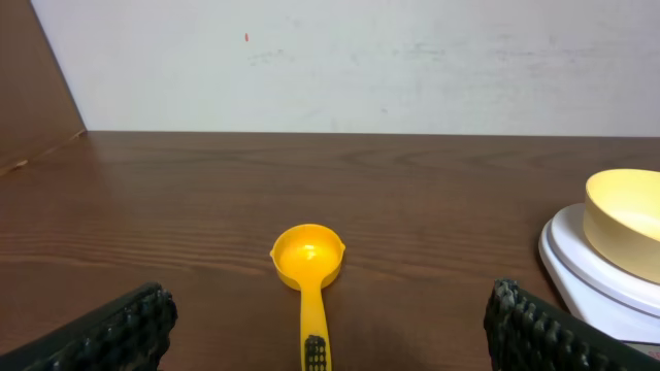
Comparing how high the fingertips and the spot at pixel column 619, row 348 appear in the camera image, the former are higher.
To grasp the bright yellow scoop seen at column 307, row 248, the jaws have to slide left.
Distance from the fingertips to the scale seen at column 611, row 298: 28.0 centimeters.
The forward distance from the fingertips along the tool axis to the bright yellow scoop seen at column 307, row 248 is 19.9 centimeters.
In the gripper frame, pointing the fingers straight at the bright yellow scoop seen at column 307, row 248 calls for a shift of 2.5 centimeters left and 13.0 centimeters down.
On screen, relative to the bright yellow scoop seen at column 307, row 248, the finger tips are lower.
